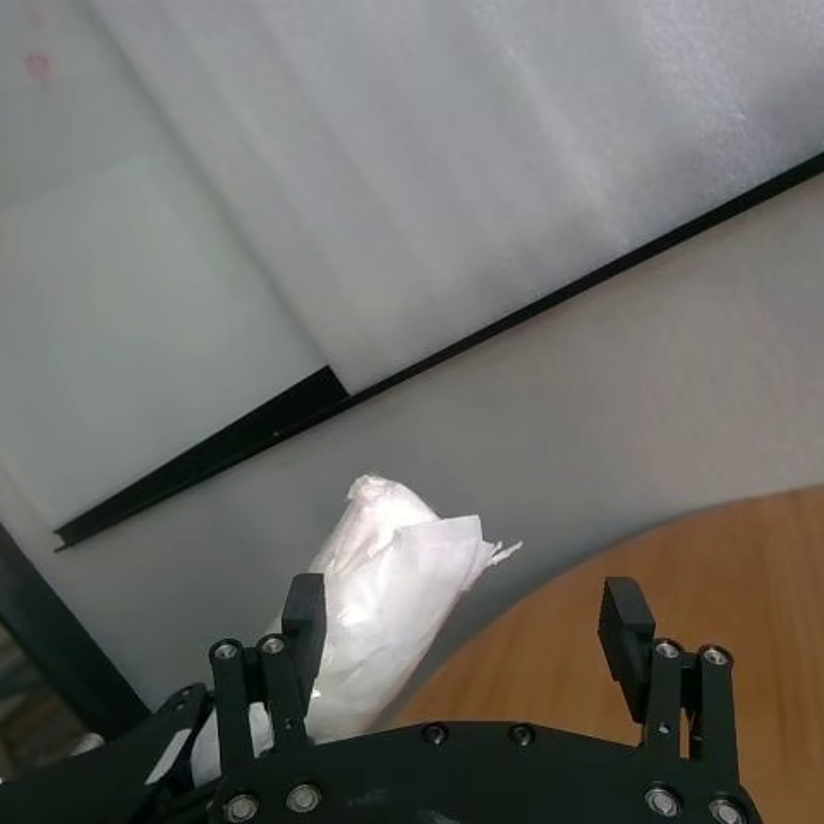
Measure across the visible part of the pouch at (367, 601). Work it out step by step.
Real size ≈ 4.5 cm
Edges: (314, 558), (426, 650)
Size in the image = √((426 − 314)² + (650 − 558)²) = 145 px
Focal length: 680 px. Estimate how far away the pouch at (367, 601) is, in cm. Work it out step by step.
Depth = focal length × real size / size in the image = 680 × 4.5 / 145 = 21.1 cm
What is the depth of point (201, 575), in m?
1.388
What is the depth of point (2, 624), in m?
2.063
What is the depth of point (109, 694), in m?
2.164
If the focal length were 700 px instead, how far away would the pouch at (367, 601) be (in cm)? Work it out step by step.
Depth = focal length × real size / size in the image = 700 × 4.5 / 145 = 21.7 cm
